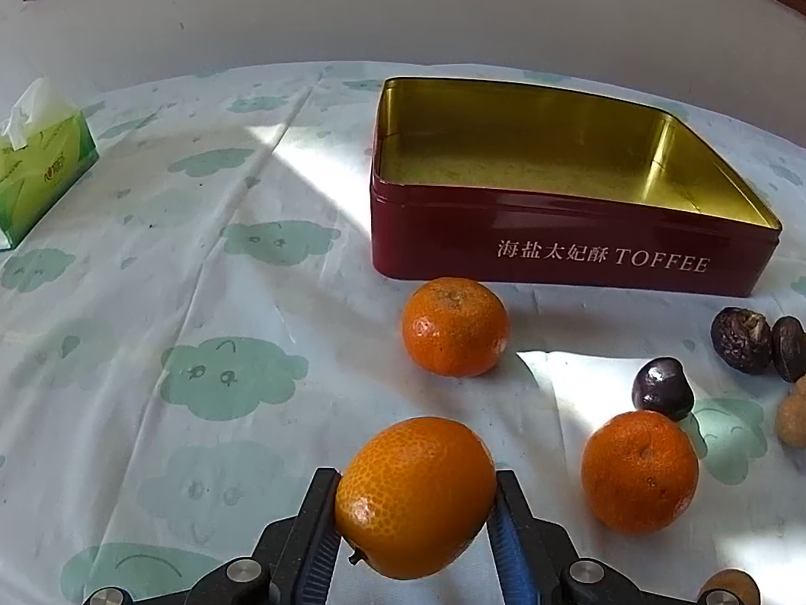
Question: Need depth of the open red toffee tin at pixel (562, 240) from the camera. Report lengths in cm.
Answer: 20.4

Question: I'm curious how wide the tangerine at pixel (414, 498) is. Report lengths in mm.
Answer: 38

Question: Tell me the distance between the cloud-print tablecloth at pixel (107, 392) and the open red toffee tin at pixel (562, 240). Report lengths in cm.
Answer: 21.9

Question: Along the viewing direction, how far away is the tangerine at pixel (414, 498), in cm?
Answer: 9.6

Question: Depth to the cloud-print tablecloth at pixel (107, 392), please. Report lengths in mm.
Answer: 177

